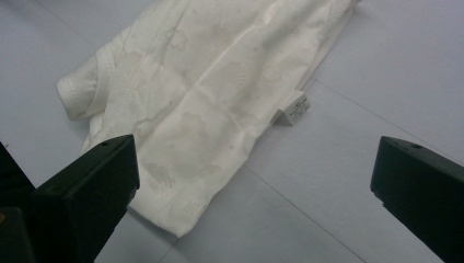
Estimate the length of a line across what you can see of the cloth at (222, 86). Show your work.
Real span: about 11.9 cm
Edge pixels: (137, 19), (270, 124)
Apparent span = sqrt((270 - 137)^2 + (124 - 19)^2) = 169 px
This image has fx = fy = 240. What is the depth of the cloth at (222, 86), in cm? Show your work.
Distance = focal length * real span / apparent span = 240 * 11.9 / 169 = 16.9 cm
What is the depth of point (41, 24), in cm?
24.0
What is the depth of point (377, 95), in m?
0.18
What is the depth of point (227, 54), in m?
0.17
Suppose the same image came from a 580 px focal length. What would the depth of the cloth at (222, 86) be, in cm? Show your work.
Distance = focal length * real span / apparent span = 580 * 11.9 / 169 = 40.8 cm
